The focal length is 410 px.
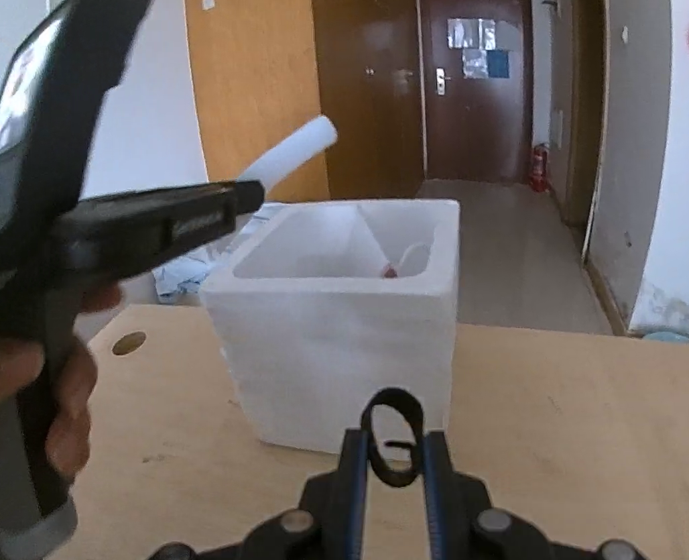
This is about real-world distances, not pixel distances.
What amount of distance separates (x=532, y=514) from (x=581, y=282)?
205.3cm

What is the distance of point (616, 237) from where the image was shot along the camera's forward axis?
1.57 m

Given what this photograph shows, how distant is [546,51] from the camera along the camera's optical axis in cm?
296.5

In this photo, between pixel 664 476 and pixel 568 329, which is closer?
pixel 664 476

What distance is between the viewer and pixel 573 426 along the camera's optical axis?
30.7 centimetres

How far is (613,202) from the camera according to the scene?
161.9cm

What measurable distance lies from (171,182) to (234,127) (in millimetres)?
348

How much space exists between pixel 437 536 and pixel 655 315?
171.8cm

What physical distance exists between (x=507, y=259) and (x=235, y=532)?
2283 millimetres

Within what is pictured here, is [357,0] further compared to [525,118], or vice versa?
[525,118]

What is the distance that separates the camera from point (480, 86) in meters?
3.34

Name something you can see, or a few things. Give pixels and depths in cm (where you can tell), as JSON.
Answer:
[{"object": "foam tube", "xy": [299, 149], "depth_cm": 23.1}, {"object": "wooden table", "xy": [594, 418], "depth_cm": 30.9}, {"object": "curled black strap", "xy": [390, 441]}, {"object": "foam box", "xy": [340, 344], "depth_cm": 25.7}]

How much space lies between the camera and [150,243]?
0.12 meters

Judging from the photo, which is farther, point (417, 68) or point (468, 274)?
point (417, 68)

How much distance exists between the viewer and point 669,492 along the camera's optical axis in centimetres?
22.0

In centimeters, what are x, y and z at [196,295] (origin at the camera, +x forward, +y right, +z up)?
(140.8, -53.3, -4.3)

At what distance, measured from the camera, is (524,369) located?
15.08 inches

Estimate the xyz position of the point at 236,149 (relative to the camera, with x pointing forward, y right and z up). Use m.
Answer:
(1.673, -0.468, 0.565)
